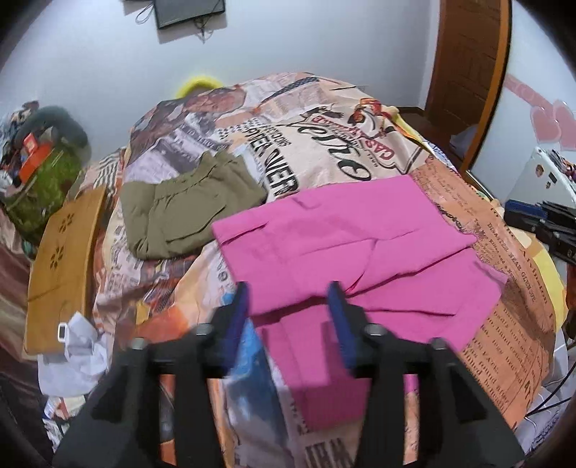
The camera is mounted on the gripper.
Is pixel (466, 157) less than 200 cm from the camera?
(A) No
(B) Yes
B
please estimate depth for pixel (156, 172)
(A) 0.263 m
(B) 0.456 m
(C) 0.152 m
B
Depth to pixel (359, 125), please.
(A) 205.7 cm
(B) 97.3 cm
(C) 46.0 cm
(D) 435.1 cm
C
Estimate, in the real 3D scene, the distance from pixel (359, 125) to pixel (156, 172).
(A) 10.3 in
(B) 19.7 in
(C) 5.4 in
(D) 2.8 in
B
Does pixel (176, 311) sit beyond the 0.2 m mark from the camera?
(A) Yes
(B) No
A
